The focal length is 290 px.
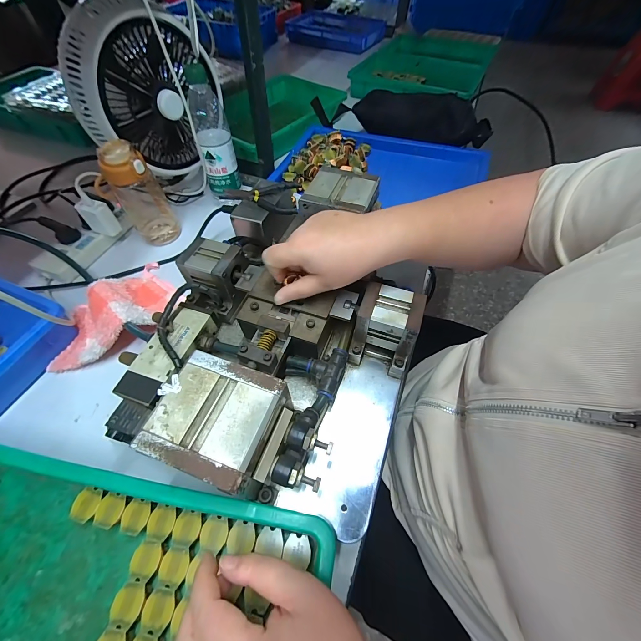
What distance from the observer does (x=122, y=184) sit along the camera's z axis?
0.450 metres

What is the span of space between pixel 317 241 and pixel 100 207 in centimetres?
43.2

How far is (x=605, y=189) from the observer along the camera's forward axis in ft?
0.804

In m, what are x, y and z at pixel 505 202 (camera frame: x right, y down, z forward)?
(0.191, -0.122, 0.299)

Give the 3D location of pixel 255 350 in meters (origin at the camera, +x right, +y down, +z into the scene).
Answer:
(-0.066, 0.031, 0.295)

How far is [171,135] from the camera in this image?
52.4 centimetres

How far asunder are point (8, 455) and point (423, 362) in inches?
21.64

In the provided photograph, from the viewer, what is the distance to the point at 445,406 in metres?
0.295

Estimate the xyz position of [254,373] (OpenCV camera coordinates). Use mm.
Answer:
(-58, 47, 254)

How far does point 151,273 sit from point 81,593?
0.406m

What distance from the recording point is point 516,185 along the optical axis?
0.315 metres

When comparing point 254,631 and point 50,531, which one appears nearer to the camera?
point 254,631

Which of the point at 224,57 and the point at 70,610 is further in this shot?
the point at 224,57

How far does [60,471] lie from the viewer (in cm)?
26.3

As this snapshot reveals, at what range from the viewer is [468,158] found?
669 millimetres

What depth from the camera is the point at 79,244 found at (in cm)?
51.0

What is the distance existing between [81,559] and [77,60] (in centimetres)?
61.6

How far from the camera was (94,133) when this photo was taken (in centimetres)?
46.1

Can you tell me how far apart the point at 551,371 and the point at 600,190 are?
180 mm

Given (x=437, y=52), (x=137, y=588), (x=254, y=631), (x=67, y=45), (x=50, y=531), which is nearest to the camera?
(x=254, y=631)

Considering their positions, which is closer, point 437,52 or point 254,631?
point 254,631

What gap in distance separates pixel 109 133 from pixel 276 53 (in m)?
1.017

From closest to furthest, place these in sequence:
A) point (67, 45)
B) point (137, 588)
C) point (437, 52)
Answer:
1. point (137, 588)
2. point (67, 45)
3. point (437, 52)
